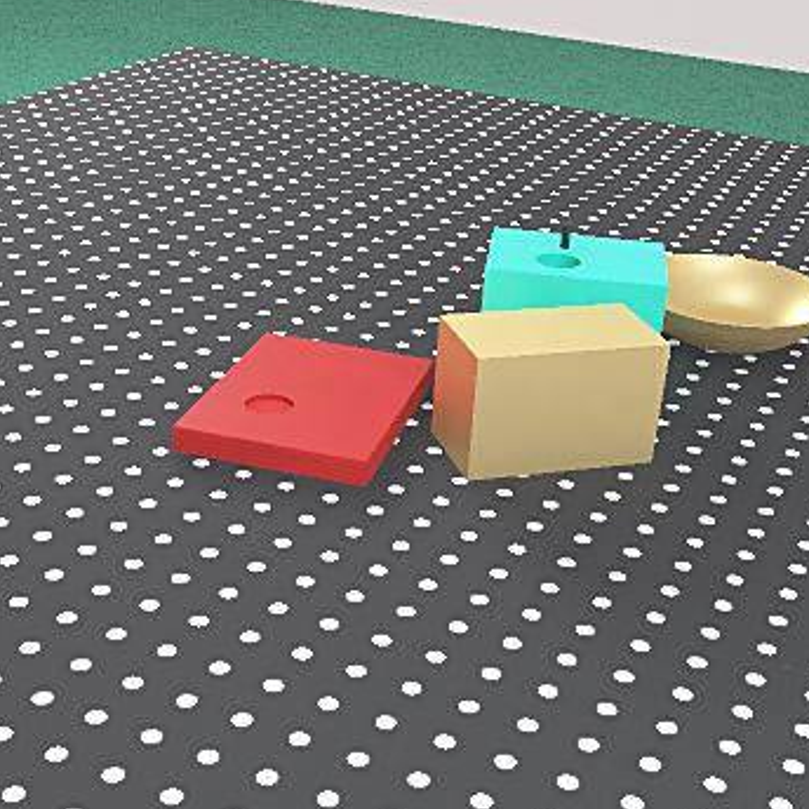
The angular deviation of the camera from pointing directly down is 65°.
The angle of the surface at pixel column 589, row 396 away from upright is 0°.
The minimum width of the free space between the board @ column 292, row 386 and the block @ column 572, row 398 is 0.6 inches.
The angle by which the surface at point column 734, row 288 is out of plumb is 45°.
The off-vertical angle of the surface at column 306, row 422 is 90°.
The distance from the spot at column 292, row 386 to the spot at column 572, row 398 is 6.3 inches.
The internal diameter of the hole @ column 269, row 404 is 1.0 inches.
